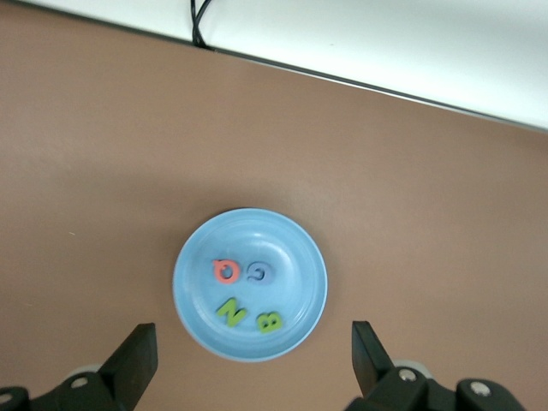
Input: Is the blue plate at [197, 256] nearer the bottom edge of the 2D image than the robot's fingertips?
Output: No.
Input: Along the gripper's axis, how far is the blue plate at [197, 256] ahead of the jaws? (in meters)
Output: Close to 0.272 m.
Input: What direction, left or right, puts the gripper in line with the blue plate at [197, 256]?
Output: left
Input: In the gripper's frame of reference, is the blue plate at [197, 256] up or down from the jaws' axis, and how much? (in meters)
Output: You'd move 0.037 m down.
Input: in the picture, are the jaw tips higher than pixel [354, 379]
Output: Yes.
